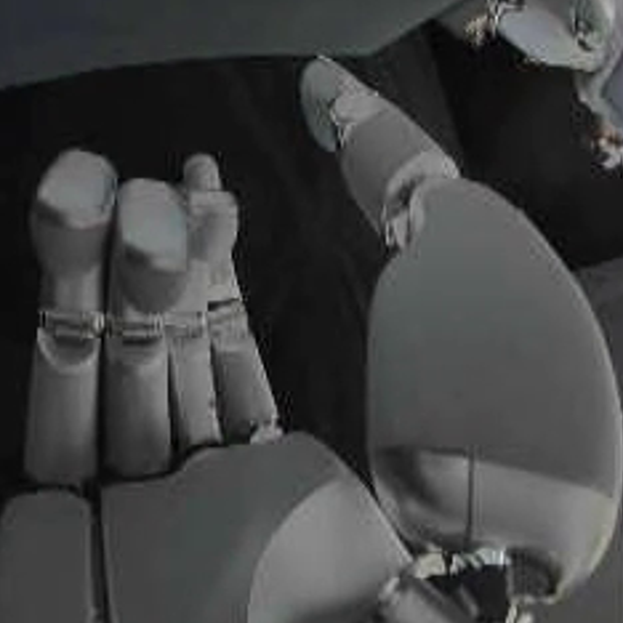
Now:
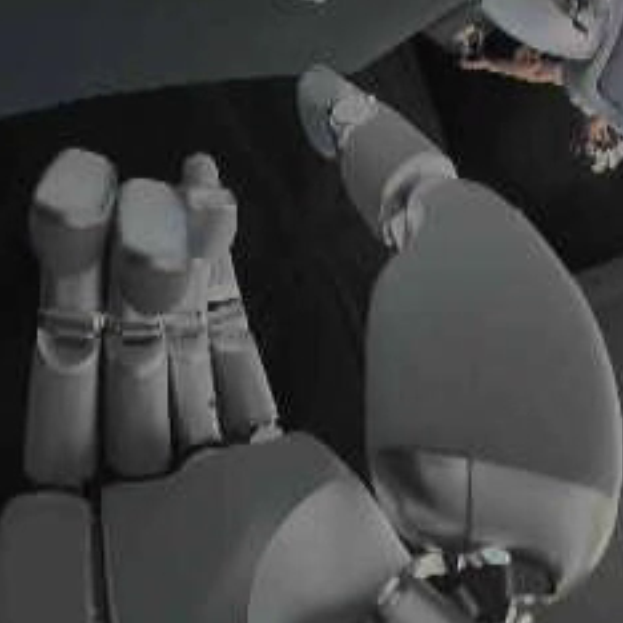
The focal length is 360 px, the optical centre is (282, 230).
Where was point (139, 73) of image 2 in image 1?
[165, 45]
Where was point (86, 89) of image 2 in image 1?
[114, 58]
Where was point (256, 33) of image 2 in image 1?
[279, 11]
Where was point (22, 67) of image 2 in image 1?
[56, 33]
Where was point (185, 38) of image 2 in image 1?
[211, 12]
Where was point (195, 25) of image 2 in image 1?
[222, 0]
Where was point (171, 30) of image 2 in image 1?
[200, 4]
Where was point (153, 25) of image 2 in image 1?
out of view
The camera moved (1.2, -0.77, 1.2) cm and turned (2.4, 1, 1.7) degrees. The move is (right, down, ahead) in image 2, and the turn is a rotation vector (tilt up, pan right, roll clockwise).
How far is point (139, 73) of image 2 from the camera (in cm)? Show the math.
In image 1: (165, 45)
Lens distortion: too large to triangulate
Depth by eye ≈ 30.7 cm
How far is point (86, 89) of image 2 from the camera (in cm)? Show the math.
In image 1: (114, 58)
Lens distortion: too large to triangulate
Depth by eye ≈ 27.6 cm
